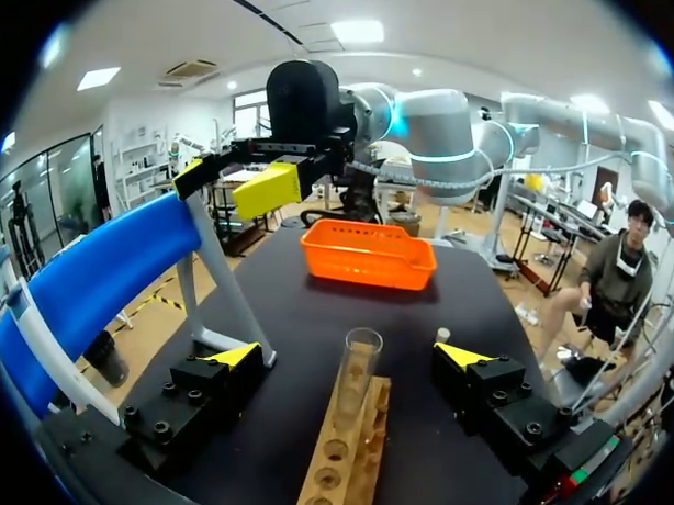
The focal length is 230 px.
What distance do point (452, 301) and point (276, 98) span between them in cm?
48.9

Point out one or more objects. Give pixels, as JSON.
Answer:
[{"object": "clear test tube", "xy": [360, 388]}, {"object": "wooden rack", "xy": [346, 453]}]

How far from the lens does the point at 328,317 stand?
42.1 cm

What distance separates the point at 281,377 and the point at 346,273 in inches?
10.61

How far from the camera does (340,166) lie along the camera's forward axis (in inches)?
6.94

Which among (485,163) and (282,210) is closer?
(485,163)

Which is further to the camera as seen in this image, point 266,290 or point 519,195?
point 519,195

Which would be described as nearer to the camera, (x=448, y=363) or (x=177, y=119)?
(x=448, y=363)

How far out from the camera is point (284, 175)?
0.13m

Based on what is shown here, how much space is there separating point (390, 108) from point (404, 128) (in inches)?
1.44

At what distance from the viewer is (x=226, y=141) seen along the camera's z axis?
2.87 m

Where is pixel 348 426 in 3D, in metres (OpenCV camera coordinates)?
(0.009, 0.158, 0.169)

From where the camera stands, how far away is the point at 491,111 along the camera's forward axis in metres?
3.73

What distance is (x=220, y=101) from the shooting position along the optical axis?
15.017 ft

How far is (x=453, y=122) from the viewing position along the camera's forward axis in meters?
0.24

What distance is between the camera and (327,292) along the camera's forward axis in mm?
486

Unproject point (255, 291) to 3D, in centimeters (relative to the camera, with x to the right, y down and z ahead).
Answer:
(-17.8, 8.3, 47.9)

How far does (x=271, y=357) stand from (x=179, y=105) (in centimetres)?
560.3
